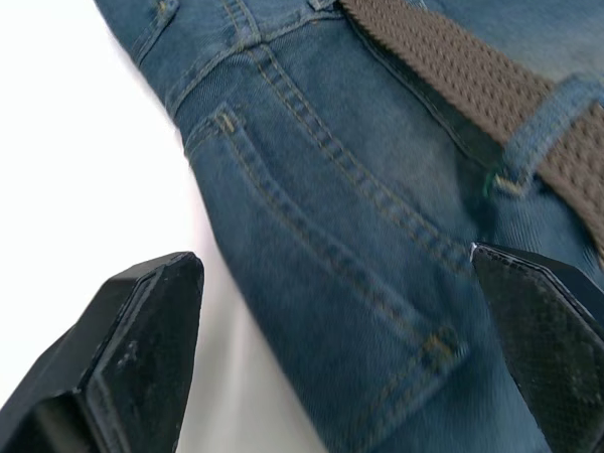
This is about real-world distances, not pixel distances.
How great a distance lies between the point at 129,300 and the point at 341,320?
77 millimetres

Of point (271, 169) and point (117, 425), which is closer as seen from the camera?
point (117, 425)

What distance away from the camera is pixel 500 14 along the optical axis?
15.9 cm

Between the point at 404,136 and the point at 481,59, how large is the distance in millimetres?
39

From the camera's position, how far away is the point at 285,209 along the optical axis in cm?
15.0

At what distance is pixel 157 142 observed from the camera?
0.171 metres

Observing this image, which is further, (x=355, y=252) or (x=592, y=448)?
(x=355, y=252)

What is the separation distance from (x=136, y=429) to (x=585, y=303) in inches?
2.95

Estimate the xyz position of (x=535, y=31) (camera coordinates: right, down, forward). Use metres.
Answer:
(0.092, -0.077, 0.153)

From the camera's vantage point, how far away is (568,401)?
64 mm

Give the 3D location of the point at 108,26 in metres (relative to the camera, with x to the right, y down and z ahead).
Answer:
(-0.092, -0.095, 0.187)

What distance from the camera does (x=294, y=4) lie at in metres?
0.184

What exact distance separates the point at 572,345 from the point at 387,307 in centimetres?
6.6

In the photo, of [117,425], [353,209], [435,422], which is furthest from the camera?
[353,209]

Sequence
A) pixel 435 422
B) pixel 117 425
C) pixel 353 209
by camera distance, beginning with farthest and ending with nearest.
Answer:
pixel 353 209, pixel 435 422, pixel 117 425

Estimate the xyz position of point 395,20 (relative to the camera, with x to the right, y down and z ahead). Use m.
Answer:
(0.040, -0.089, 0.168)

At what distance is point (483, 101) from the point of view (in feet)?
0.438

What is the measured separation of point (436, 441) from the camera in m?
0.110

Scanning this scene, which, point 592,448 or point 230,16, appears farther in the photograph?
point 230,16

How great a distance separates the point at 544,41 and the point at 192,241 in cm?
15.5

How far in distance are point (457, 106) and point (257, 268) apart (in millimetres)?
93

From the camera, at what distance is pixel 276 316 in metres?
0.140

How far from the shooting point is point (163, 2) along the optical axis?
187mm
